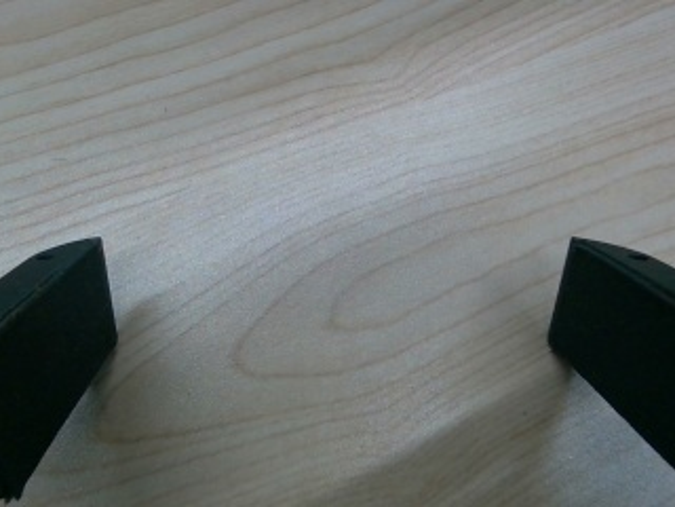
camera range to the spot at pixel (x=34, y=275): 0.054 metres
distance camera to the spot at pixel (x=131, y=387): 0.068 metres
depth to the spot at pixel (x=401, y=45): 0.103 metres
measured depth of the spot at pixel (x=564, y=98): 0.100 metres
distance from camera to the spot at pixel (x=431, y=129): 0.094 metres
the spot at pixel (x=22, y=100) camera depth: 0.088 metres
